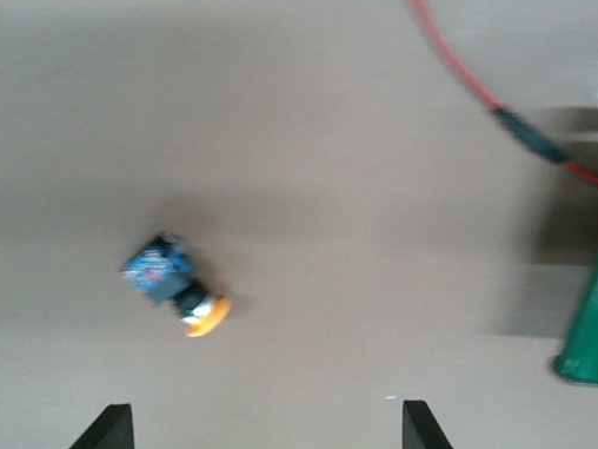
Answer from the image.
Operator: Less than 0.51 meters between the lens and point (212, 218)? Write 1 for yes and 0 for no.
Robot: 1
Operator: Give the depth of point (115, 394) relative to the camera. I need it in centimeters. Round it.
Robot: 43
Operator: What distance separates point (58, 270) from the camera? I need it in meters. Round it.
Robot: 0.37
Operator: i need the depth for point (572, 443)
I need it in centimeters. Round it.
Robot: 44
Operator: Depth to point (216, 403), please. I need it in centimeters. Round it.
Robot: 43
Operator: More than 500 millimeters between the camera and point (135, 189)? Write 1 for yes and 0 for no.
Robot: 0
